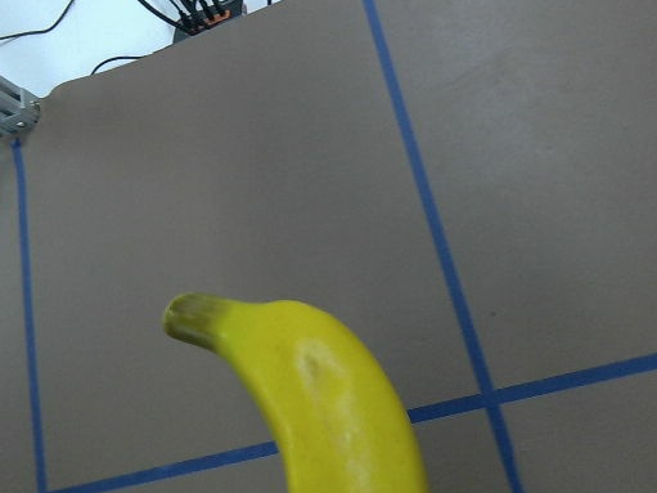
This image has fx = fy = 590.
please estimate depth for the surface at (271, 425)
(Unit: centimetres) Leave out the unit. 16.9
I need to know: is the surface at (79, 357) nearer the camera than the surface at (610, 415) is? No.
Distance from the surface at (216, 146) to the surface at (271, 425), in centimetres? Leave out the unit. 41.5
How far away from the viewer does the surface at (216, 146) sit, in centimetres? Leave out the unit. 54.8
